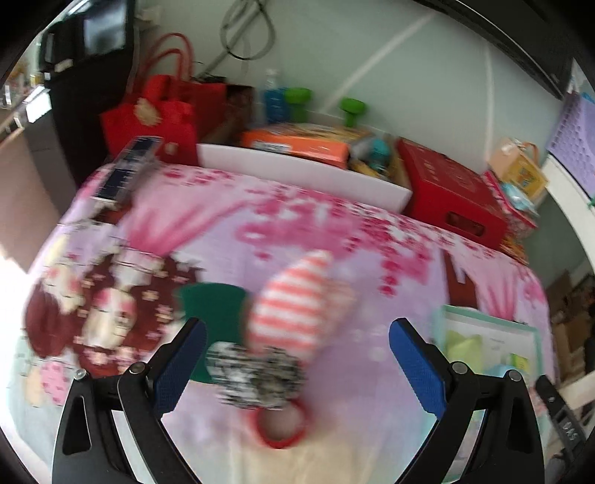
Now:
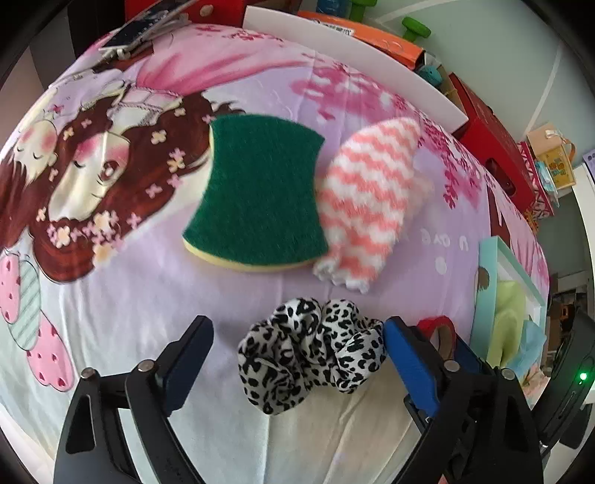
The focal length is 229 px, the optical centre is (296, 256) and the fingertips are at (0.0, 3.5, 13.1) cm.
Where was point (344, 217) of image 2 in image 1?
[267, 347]
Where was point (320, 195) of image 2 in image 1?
[250, 335]
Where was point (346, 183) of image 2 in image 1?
[266, 324]
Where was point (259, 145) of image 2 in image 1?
[206, 308]
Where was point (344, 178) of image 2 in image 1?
[263, 322]
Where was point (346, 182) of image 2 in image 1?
[266, 323]
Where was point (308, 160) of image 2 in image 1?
[235, 315]
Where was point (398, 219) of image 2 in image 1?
[309, 341]
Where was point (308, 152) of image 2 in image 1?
[234, 308]
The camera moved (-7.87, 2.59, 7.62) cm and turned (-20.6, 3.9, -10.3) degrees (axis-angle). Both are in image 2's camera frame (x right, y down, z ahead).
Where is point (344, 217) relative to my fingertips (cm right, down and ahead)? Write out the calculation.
Same point in image 1: (267, 347)
Lens distortion: small
Without the rotation = (267, 347) rotated by (20.6, -3.9, 10.3) degrees = (246, 254)
Parallax in x = 246 − 344 = -98 px
Pixels from centre = 246 − 296 = -50 px
Depth = (focal length × move right − pixels from centre × move ahead) / parallax = (229 × (-7.87) − (-50) × 7.62) / (-98) = (-1802.23 − (-381)) / (-98) = -1421.23 / (-98) = 14.5 cm
Right of the camera = (x − centre x) × depth / focal length = (344 − 296) × 14.5 / 229 = 3.0 cm
Down from the camera = (y − centre y) × depth / focal length = (217 − 256) × 14.5 / 229 = -2.5 cm
Offset = (right, down, depth) − fingertips = (3.0, -2.5, 14.5) − (0.0, 3.5, 13.1) = (3.0, -6.0, 1.4) cm
Between the fingers? no
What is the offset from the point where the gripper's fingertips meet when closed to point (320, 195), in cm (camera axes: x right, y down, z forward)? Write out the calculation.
Same point in image 1: (250, 335)
Lens distortion: small
Without the rotation = (250, 335) rotated by (20.6, -3.9, 10.3) degrees = (230, 240)
Parallax in x = 230 − 320 = -90 px
Pixels from centre = 230 − 296 = -66 px
Depth = (focal length × move right − pixels from centre × move ahead) / parallax = (229 × (-7.87) − (-66) × 7.62) / (-90) = (-1802.23 − (-502.92)) / (-90) = -1299.31 / (-90) = 14.4 cm
Right of the camera = (x − centre x) × depth / focal length = (320 − 296) × 14.4 / 229 = 1.5 cm
Down from the camera = (y − centre y) × depth / focal length = (195 − 256) × 14.4 / 229 = -3.8 cm
Offset = (right, down, depth) − fingertips = (1.5, -3.8, 14.4) − (0.0, 3.5, 13.1) = (1.5, -7.3, 1.3) cm
Between the fingers? no
